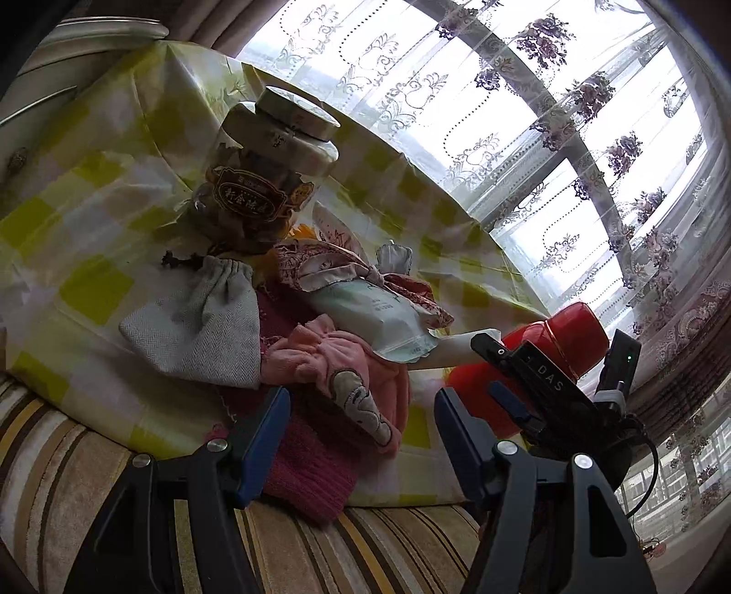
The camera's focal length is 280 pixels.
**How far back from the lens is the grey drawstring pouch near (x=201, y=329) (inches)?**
approx. 7 in

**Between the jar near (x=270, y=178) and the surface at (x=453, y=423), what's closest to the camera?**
the surface at (x=453, y=423)

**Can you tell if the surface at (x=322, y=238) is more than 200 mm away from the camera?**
yep

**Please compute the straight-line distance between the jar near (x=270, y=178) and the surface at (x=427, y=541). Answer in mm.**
approx. 353 mm

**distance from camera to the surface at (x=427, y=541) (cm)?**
approx. 18 cm

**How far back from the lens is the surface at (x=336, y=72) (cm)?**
approx. 45 cm

